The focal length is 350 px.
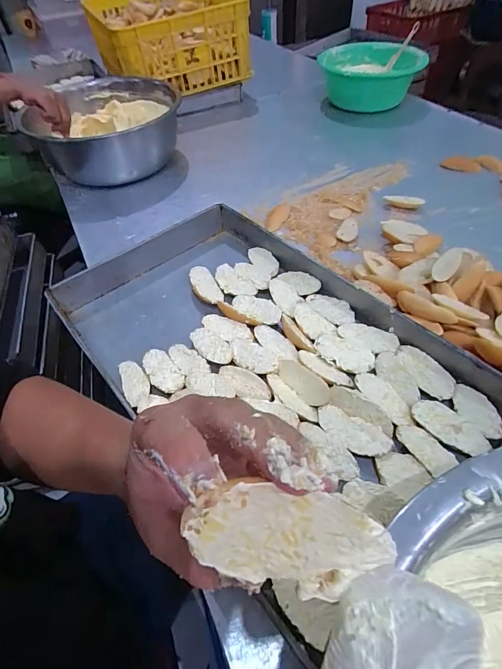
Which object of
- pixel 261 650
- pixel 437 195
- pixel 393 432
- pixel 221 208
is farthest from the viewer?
pixel 437 195

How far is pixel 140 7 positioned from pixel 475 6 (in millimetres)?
1490

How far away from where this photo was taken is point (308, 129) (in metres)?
1.02

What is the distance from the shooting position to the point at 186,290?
2.062 feet

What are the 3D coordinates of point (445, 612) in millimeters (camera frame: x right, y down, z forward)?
(70, 100, 128)

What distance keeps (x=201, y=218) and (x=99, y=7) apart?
1194mm

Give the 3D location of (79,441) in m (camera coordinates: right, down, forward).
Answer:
(-0.125, 0.078, 0.258)

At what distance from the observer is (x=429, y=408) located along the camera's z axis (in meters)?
0.44

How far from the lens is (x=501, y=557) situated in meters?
0.33

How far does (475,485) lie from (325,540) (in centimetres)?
19.3

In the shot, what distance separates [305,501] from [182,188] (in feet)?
2.76

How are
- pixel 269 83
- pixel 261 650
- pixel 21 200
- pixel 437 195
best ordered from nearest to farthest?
pixel 261 650 < pixel 437 195 < pixel 21 200 < pixel 269 83

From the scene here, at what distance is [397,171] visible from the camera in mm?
840

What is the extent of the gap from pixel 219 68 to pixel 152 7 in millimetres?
500

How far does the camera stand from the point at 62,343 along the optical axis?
2.251ft

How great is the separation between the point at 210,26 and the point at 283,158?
50.5 centimetres

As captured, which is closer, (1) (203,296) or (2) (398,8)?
(1) (203,296)

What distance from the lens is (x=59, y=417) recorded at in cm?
28.7

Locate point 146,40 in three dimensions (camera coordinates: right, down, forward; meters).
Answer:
(-0.311, -0.871, 1.049)

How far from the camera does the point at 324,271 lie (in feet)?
1.87

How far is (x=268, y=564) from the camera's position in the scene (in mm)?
136

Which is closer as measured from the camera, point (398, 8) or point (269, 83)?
point (269, 83)

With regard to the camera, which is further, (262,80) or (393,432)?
(262,80)
